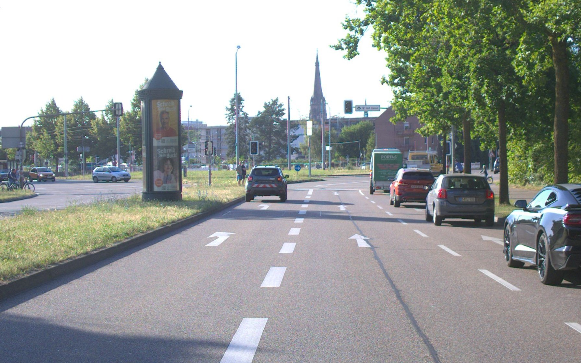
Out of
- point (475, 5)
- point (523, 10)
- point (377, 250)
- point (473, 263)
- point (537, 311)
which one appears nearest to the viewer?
point (537, 311)

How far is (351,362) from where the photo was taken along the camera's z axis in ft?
29.2

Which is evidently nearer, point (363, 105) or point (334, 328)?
point (334, 328)

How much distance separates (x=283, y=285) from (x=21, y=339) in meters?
5.29

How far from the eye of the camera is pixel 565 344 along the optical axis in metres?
9.88

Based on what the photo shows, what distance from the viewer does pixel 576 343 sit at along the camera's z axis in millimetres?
10012

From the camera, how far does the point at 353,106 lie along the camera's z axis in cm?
7748

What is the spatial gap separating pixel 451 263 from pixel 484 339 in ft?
27.4

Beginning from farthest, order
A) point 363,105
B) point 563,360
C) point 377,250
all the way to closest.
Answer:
point 363,105, point 377,250, point 563,360

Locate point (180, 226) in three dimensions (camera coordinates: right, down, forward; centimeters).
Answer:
(-266, 109, 2696)

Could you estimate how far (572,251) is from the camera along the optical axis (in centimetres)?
1351

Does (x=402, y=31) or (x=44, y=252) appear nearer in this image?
(x=44, y=252)

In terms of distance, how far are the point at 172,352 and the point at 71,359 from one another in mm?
840

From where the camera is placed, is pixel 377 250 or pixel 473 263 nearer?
pixel 473 263

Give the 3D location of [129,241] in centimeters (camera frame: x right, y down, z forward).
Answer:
(-302, 112, 2080)

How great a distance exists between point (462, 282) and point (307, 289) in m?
2.34

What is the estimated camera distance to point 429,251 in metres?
21.1

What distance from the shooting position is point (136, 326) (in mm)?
10829

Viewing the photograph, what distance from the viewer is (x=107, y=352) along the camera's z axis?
30.6 feet

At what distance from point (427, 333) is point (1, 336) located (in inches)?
156

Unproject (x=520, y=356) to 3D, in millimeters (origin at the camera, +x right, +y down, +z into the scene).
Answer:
(1914, 1443, 9244)

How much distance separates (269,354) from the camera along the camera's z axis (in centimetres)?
919

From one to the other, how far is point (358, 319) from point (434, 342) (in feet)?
5.58
